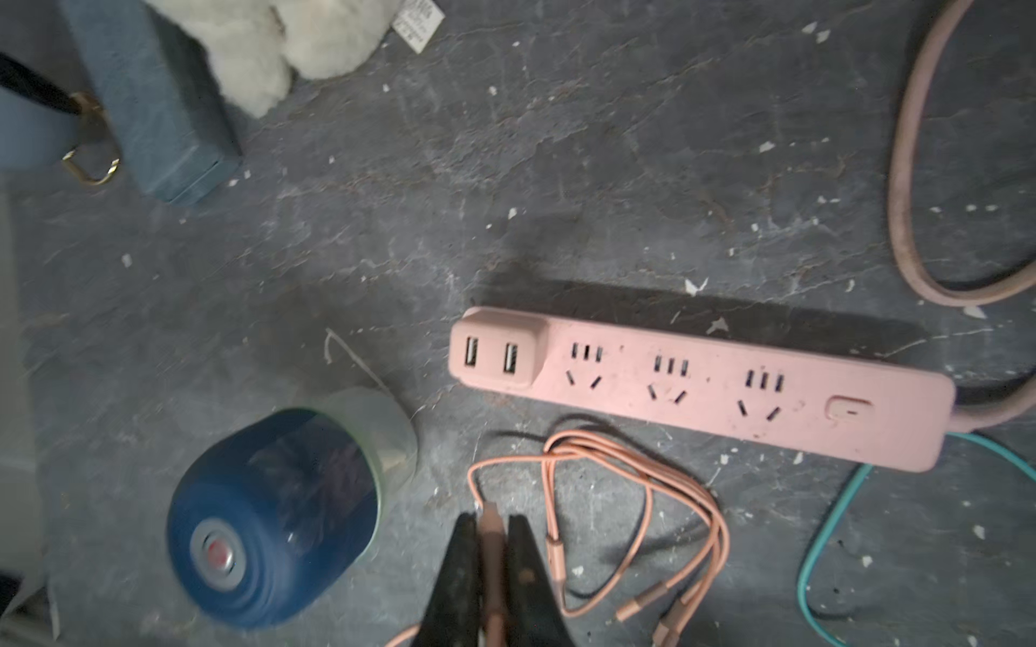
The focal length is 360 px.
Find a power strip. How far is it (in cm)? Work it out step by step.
Location: (854, 410)
Endpoints: (691, 428), (707, 338)
Size in pixels = √((707 - 691)² + (428 - 338)²) = 91 px
True size ≈ 4.5 cm
Depth = focal length × true size / size in pixels = 360 × 4.5 / 91 = 17.8 cm
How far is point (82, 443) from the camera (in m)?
0.334
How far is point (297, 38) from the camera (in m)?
0.198
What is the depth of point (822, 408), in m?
0.173
